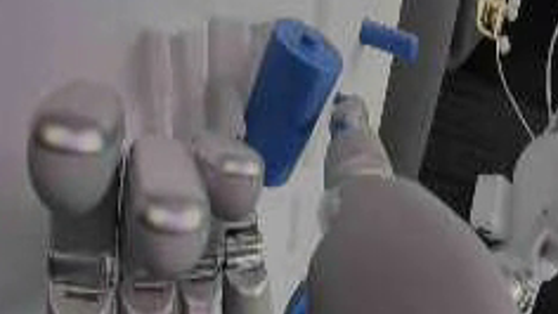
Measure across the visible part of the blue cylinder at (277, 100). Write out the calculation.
Actual size ≈ 3.0 cm
Edge pixels: (253, 88), (316, 119)
Size in the image = √((316 − 253)² + (119 − 88)²) = 70 px
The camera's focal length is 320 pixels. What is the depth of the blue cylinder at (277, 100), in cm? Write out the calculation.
Distance from the camera = focal length × actual size / size in the image = 320 × 3.0 / 70 = 13.7 cm
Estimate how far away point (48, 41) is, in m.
0.077
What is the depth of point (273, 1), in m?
0.145
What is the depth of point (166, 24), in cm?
10.8
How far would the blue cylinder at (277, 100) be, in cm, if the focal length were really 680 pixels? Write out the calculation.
Distance from the camera = focal length × actual size / size in the image = 680 × 3.0 / 70 = 29.1 cm
